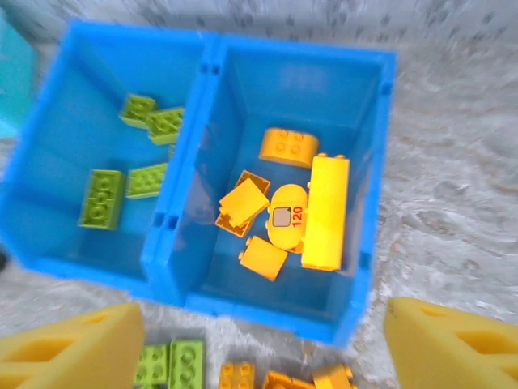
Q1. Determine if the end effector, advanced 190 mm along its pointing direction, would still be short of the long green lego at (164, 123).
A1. yes

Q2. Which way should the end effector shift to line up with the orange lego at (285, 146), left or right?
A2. right

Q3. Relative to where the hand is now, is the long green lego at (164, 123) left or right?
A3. left

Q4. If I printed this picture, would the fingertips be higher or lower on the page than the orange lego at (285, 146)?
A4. lower

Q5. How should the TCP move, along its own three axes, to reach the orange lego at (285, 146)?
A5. right 27 mm, then down 26 mm, then forward 260 mm

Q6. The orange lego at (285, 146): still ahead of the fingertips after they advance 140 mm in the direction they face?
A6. yes

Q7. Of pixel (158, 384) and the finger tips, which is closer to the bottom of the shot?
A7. pixel (158, 384)

